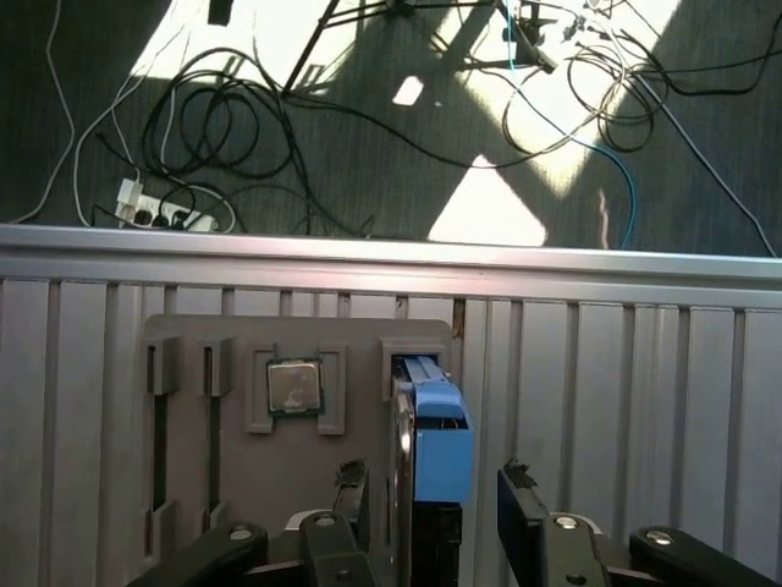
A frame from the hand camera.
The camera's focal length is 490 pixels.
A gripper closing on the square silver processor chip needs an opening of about 0.03 m.
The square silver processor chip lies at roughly 0.31 m from the camera.
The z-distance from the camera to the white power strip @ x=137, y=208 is 1.14 m.
